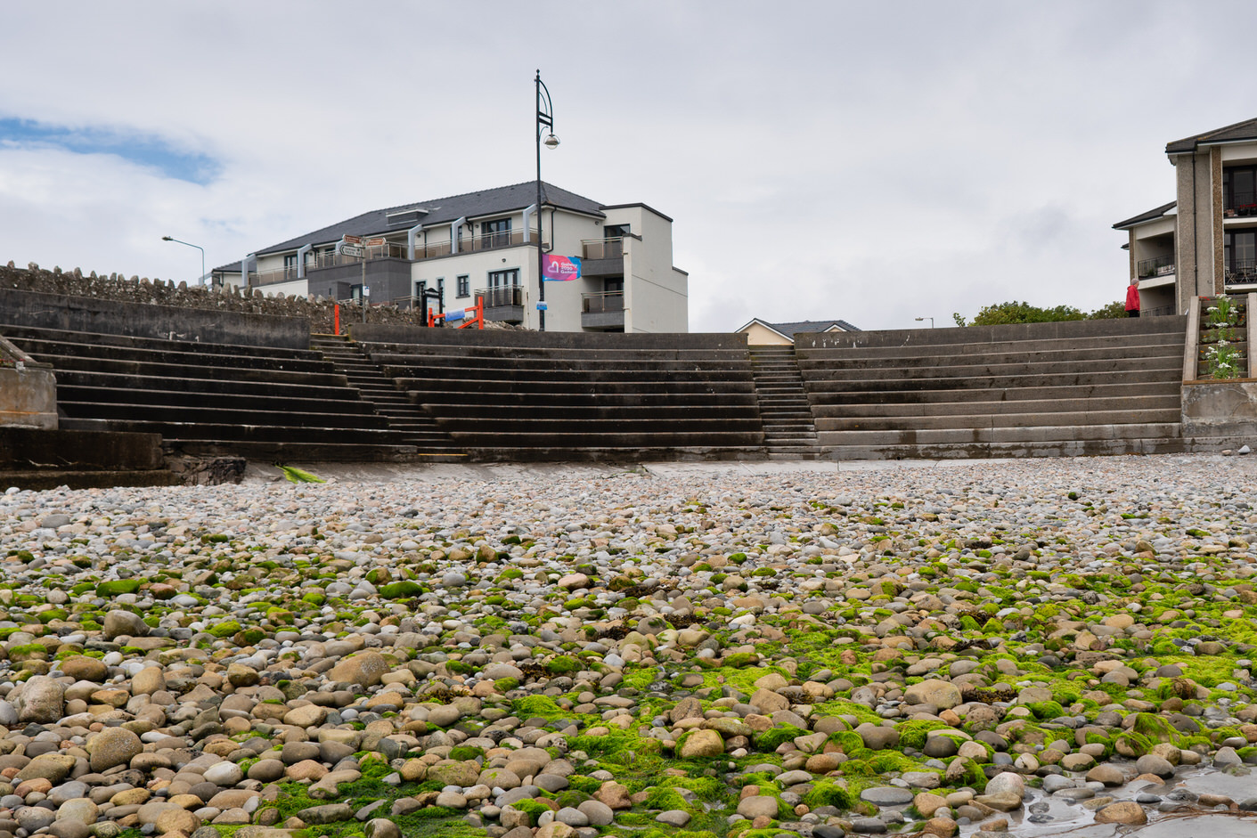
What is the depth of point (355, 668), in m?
3.74
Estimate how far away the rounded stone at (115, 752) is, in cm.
287.7
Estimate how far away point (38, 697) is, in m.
3.24
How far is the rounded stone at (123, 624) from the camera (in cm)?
422.7
